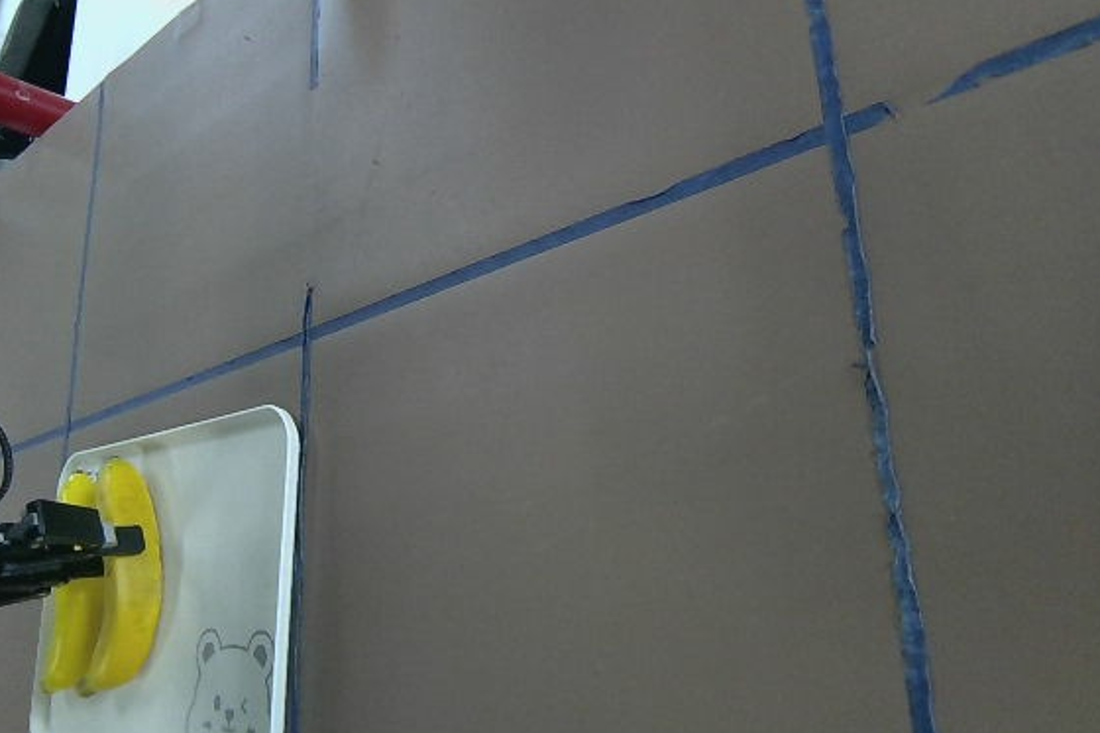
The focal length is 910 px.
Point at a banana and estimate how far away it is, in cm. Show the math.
Pixel: (136, 576)
Opposite edges: (104, 576), (162, 582)
Span in the image = sqrt((162 - 104)**2 + (582 - 576)**2) = 58 px
Actual span ~ 4.3 cm
Depth = focal length * actual span / span in the image = 910 * 4.3 / 58 = 67.5 cm
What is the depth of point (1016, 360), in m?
0.34
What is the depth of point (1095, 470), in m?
0.32
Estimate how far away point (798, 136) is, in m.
0.42
